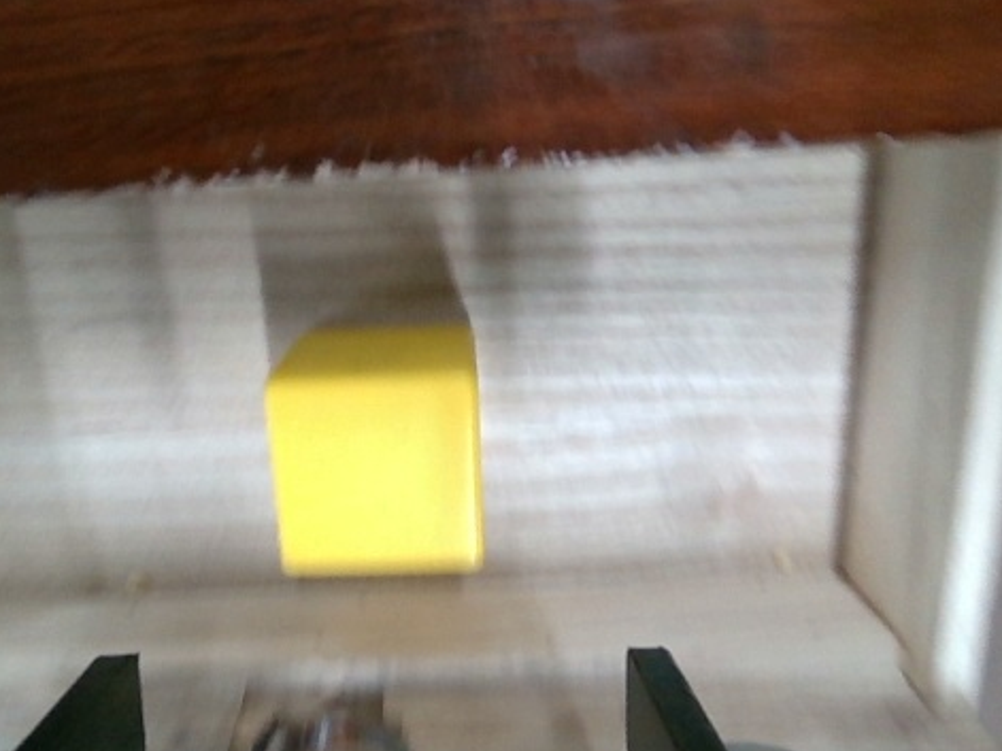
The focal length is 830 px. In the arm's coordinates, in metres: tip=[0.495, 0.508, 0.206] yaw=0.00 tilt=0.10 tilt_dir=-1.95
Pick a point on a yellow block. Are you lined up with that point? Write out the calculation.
Yellow block: at (375, 413)
Going straight down, the gripper lands at: (399, 575)
Gap right in the picture ≈ -0.005 m
Gap up in the picture ≈ 0.042 m
Picture right, in the arm's axes = (cos(yaw), sin(yaw)) = (cos(0.00), sin(0.00)) = (1.000, 0.000)
Picture up, in the arm's axes = (-sin(yaw), cos(yaw)) = (0.000, 1.000)
Move = gap right × picture right + gap up × picture up = -0.005 × (1.000, 0.000) + 0.042 × (0.000, 1.000) = (-0.005, 0.042) m
Goal = tip + move = (0.495, 0.508) + (-0.005, 0.042) = (0.490, 0.550) m
Length of the move = √((-0.005)² + 0.042²) = 0.042 m
Lined up (within 0.02 m)? 0.042 ≥ 0.02, so no
